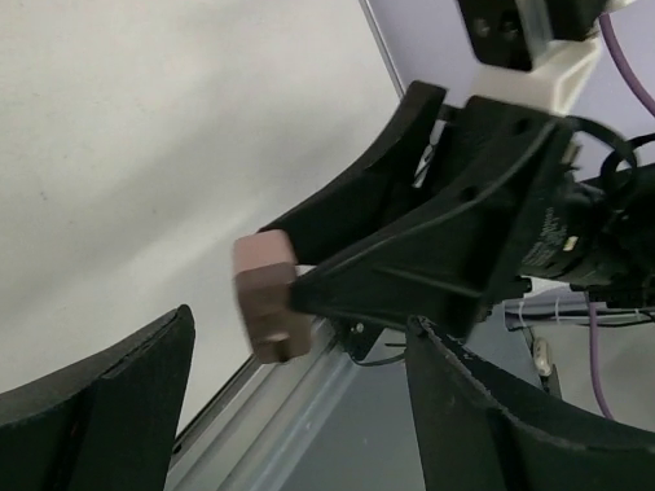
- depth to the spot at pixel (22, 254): 11.4 inches
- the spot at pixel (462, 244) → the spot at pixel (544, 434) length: 6.0 inches
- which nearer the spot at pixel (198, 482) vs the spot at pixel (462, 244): the spot at pixel (462, 244)
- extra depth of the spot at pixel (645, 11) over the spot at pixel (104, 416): 18.6 inches
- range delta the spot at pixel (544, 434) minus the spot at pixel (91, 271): -10.0 inches
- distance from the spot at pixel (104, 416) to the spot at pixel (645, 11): 26.5 inches
